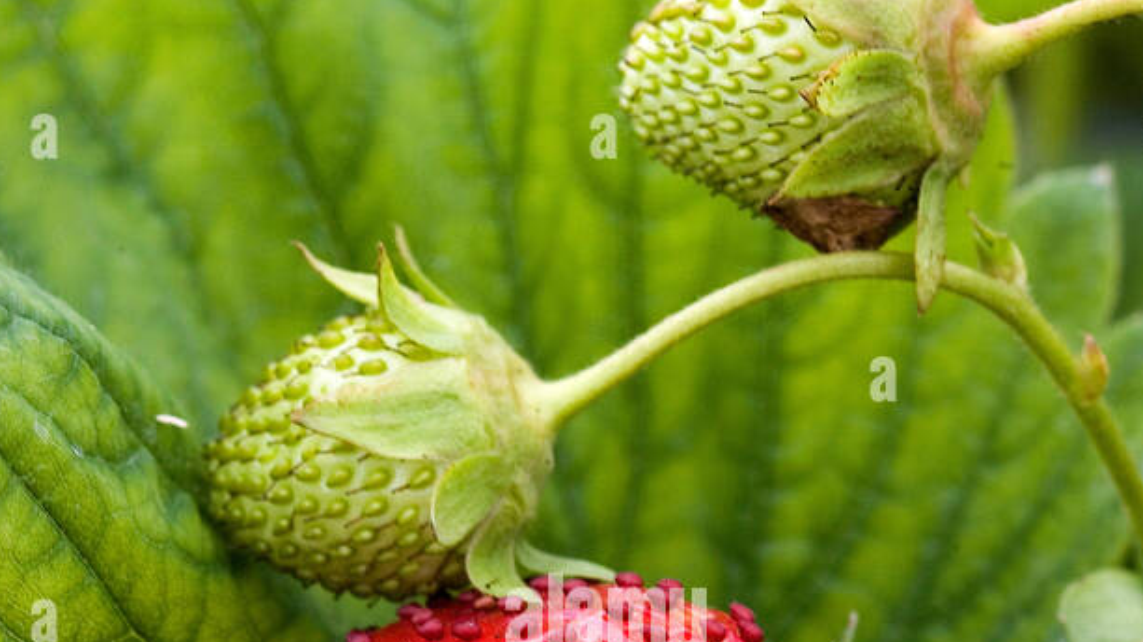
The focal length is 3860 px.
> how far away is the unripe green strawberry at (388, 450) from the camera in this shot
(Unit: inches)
6.5 inches
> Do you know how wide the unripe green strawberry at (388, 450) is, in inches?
0.5 inches
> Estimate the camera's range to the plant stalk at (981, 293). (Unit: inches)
6.5 inches
